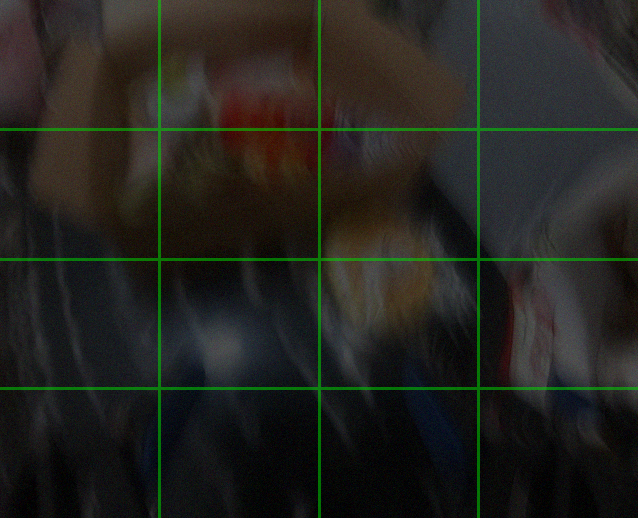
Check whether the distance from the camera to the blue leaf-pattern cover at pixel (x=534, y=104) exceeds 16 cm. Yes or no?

yes

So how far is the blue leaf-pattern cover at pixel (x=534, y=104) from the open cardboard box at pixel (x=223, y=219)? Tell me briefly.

Just about 54.4 cm.

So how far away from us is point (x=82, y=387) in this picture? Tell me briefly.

15.9 cm, roughly.

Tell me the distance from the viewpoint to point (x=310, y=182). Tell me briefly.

The camera is 16.7 cm from point (x=310, y=182).

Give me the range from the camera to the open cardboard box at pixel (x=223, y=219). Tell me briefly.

Its depth is about 16.8 cm.

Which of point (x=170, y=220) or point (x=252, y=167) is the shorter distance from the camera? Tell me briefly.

Point (x=170, y=220), it seems.

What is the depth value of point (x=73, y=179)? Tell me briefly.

I'd estimate 11.9 cm.

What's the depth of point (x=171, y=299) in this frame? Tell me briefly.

It's 20.0 cm away.

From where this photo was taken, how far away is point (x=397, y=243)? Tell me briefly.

Looks like 21.4 cm.

